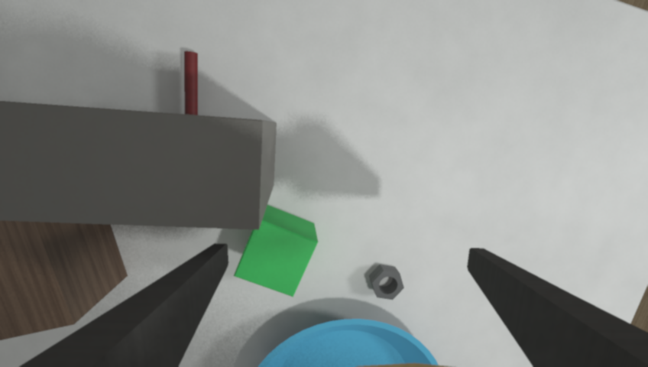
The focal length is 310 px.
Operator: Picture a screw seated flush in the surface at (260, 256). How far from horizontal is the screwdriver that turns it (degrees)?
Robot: Approx. 90 deg
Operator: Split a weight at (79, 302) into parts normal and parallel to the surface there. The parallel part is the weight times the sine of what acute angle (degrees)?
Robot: Approx. 90 deg
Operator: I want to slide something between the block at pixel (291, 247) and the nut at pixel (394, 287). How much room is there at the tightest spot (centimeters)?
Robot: Approx. 4.9 centimeters
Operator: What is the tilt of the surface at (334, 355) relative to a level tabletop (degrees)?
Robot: Approx. 0 deg
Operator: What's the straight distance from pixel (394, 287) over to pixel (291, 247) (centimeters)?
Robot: Approx. 8.4 centimeters
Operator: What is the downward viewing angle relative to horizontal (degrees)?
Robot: Approx. 78 deg
